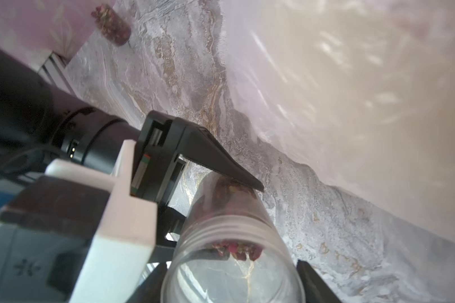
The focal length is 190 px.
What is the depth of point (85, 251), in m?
0.061
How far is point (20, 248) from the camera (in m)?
0.055
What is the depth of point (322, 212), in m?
0.288
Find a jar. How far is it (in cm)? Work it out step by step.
Pixel: (114, 27)
Opposite edges: (102, 34), (119, 16)
Span in pixels = sqrt((119 - 102)^2 + (34 - 16)^2) = 25 px
Physical span ≈ 5.0 cm
Distance = focal length * physical span / span in pixels = 190 * 5.0 / 25 = 38.0 cm
